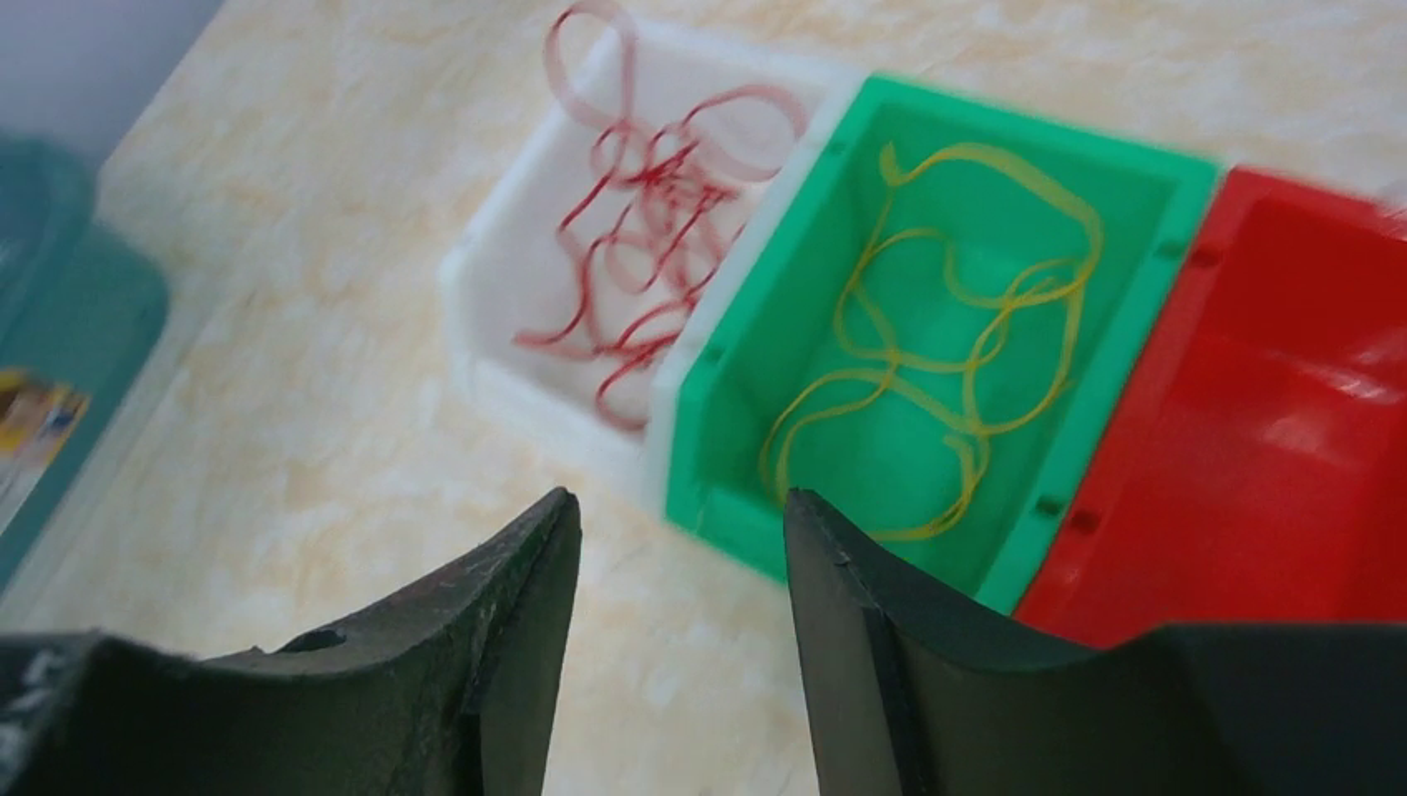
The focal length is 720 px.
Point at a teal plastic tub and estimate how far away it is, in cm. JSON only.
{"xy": [871, 456], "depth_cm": 29.2}
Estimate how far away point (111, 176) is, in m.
0.506
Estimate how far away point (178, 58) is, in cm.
56.4
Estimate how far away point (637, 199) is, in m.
0.341
